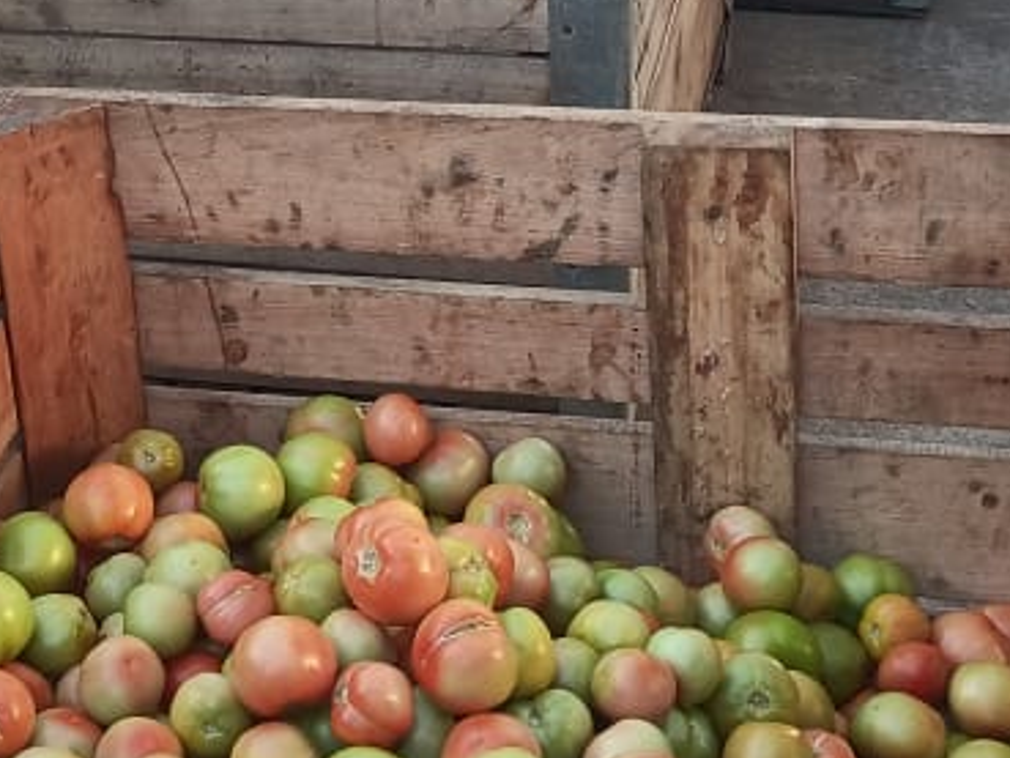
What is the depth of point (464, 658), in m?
2.768
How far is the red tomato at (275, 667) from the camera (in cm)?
281.2
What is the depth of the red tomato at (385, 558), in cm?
290.0
